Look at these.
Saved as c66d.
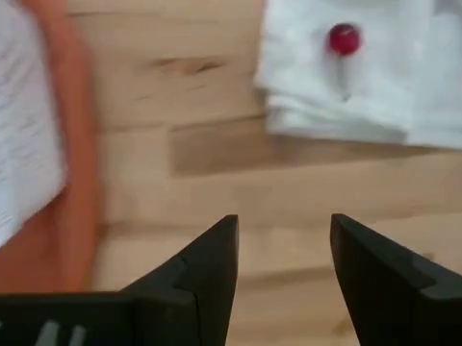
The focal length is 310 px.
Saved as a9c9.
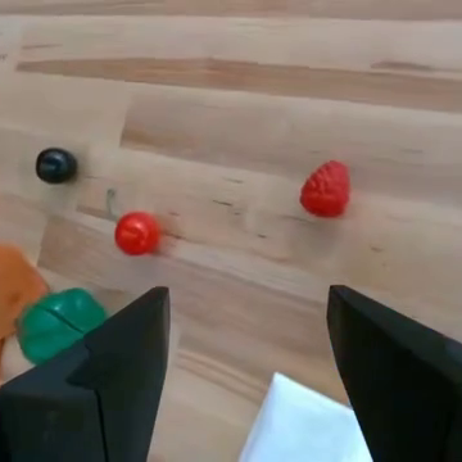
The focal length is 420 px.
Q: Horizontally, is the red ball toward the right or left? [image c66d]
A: right
